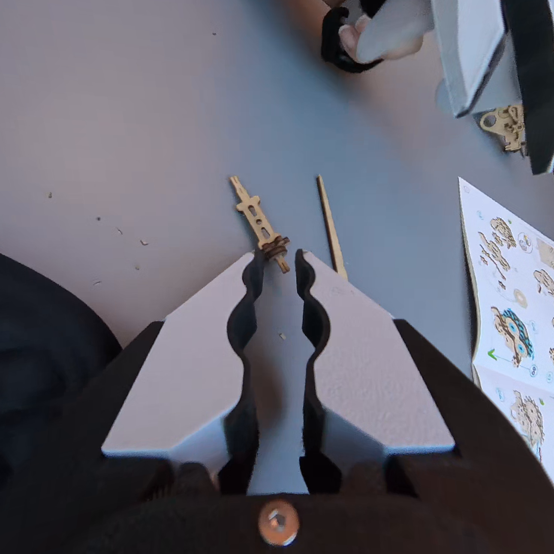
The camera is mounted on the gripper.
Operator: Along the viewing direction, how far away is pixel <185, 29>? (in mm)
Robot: 187 millimetres from the camera.
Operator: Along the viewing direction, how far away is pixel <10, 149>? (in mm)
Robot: 127 millimetres from the camera.
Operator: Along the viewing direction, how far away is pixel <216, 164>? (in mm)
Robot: 169 millimetres from the camera.
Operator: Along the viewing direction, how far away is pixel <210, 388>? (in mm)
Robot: 76 millimetres from the camera.
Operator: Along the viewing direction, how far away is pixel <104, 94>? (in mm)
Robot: 152 millimetres from the camera.
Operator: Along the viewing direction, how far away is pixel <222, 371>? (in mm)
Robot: 80 millimetres from the camera.
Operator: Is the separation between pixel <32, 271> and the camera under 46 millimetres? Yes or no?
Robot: No
